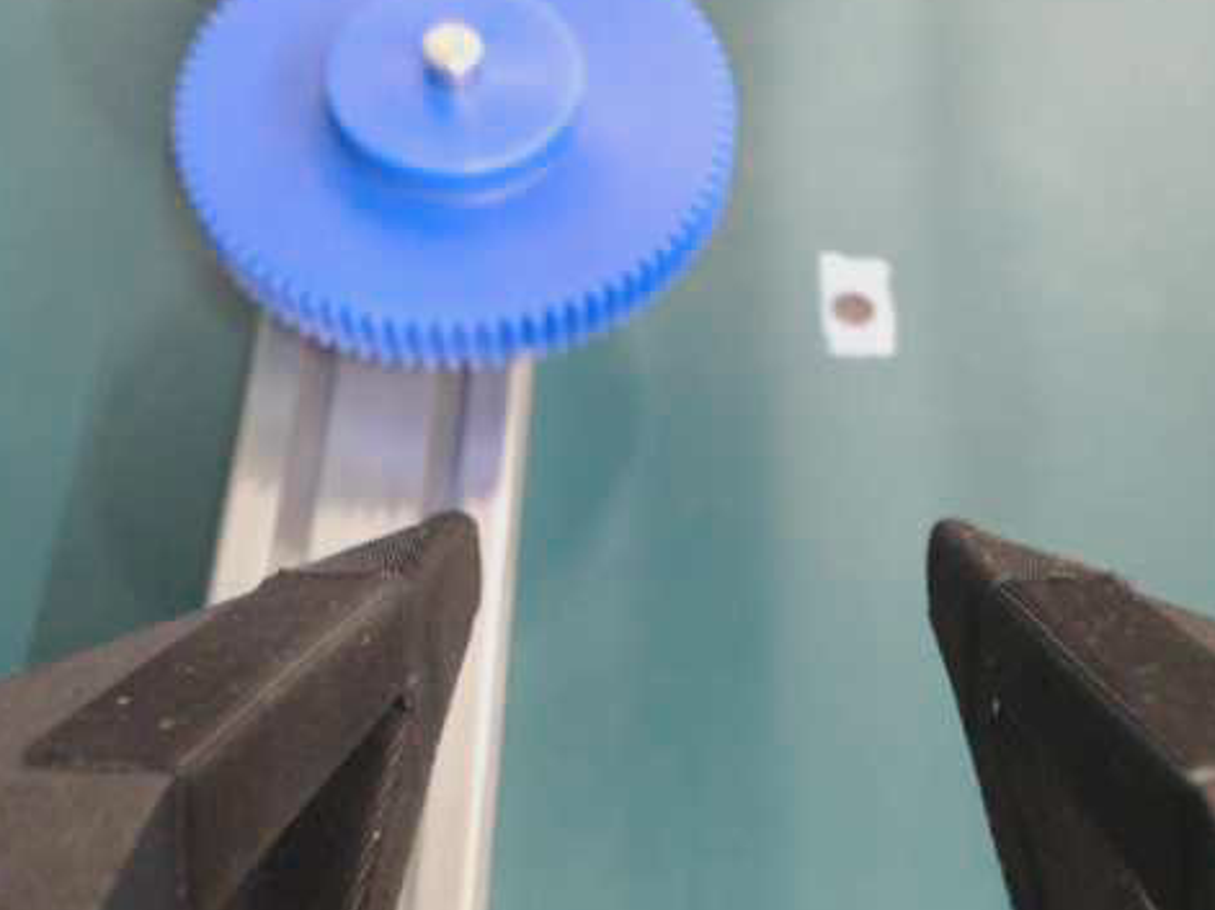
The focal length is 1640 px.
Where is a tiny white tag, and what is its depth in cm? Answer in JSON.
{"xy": [855, 284], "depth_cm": 43.2}
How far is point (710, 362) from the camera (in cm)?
41.6
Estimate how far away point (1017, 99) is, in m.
0.47
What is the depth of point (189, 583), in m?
0.37
